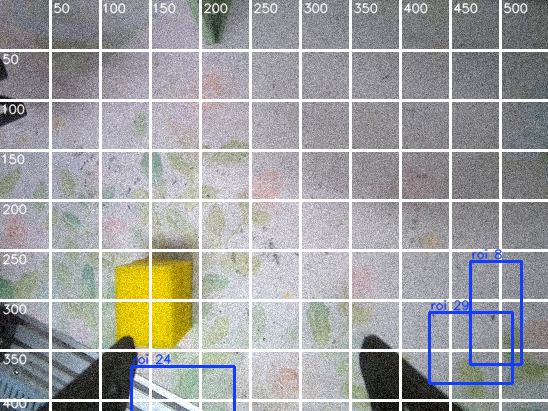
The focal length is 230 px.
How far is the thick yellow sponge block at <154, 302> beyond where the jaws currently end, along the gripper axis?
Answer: about 128 millimetres
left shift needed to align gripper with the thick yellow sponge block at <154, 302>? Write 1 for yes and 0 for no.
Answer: 1
